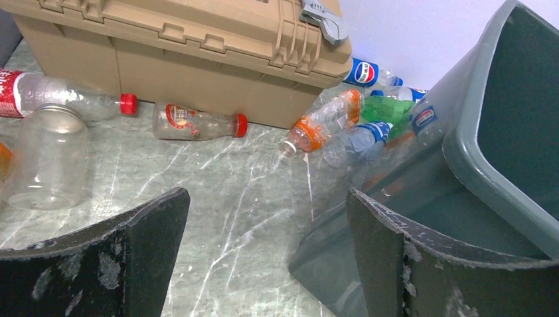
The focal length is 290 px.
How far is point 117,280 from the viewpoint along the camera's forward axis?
0.084 meters

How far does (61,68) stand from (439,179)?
48.7cm

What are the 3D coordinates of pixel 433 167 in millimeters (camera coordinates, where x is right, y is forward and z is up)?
(97, 180, -6)

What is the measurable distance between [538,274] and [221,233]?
41.2 centimetres

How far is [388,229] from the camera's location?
9.1cm

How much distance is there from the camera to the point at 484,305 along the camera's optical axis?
54 mm

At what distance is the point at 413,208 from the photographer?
0.638 feet

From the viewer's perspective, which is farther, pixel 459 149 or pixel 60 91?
pixel 60 91

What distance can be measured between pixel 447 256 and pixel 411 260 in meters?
0.015

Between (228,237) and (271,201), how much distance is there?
9.5cm

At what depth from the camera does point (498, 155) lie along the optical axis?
1.355ft

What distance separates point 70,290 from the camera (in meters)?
0.065

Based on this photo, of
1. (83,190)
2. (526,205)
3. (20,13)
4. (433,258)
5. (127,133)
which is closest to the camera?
(433,258)

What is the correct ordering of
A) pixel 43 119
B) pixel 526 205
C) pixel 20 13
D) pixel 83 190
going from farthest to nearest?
pixel 83 190 > pixel 43 119 > pixel 20 13 > pixel 526 205

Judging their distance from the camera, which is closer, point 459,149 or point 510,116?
point 459,149

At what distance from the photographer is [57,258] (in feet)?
0.201

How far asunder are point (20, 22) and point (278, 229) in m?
0.428

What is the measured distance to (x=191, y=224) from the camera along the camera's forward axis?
414mm

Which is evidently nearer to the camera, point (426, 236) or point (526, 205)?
point (426, 236)

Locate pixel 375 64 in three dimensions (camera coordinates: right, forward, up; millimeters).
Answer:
(232, 694, 227)

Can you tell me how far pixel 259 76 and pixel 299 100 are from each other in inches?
3.36

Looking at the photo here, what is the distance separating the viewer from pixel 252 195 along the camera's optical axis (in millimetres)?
472

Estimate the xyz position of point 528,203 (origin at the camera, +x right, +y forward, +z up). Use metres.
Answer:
(0.119, 0.136, -0.022)
